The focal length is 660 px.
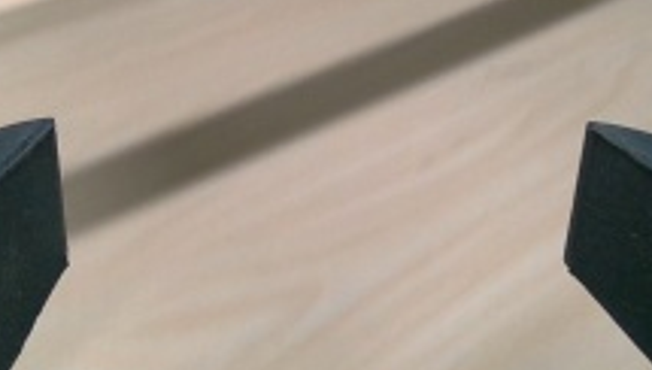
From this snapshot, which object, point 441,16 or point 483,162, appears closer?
point 483,162

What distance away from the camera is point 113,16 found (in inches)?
15.03

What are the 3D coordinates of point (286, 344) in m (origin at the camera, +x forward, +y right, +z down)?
(0.221, -0.014, 0.052)

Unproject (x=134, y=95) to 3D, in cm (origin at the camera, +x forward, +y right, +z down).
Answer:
(32.1, -9.6, -4.5)

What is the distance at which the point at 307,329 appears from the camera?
0.226 m

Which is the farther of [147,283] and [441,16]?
[441,16]

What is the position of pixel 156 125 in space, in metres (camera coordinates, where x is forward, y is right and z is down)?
(0.303, -0.080, -0.028)

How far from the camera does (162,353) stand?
0.217 m

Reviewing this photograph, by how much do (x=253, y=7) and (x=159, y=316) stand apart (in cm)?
22.3

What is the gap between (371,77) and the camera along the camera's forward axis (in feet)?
1.092

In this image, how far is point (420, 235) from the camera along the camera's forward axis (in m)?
0.256

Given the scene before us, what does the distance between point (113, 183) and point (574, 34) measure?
0.830ft

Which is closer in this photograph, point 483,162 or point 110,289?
point 110,289

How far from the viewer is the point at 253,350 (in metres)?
0.219

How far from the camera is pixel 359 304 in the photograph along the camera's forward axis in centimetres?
23.3

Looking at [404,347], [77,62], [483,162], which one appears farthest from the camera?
[77,62]

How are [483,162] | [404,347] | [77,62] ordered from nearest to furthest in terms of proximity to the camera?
[404,347], [483,162], [77,62]

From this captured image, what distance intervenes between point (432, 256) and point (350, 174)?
0.052 meters

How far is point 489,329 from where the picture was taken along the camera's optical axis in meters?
0.228

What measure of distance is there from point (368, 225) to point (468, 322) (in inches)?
2.07

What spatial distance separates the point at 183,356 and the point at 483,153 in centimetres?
15.2

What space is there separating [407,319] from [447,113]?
116 mm

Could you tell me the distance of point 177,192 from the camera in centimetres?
27.1
